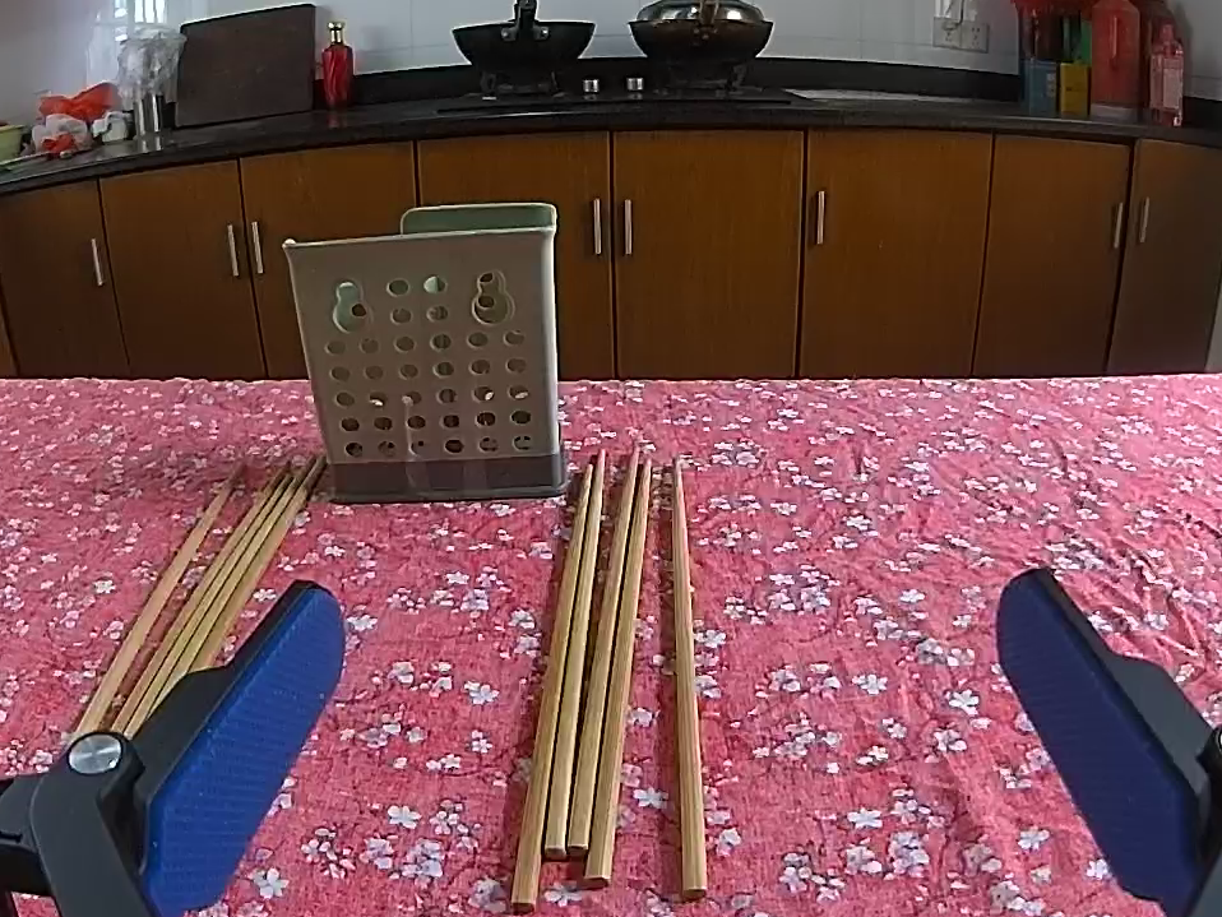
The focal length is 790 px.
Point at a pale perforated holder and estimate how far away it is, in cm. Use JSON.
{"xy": [429, 325], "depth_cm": 37.0}
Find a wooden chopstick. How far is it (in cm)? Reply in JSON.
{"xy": [598, 871], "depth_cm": 19.5}
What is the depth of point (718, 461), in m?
0.452
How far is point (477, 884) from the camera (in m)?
0.192
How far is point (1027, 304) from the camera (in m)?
1.672
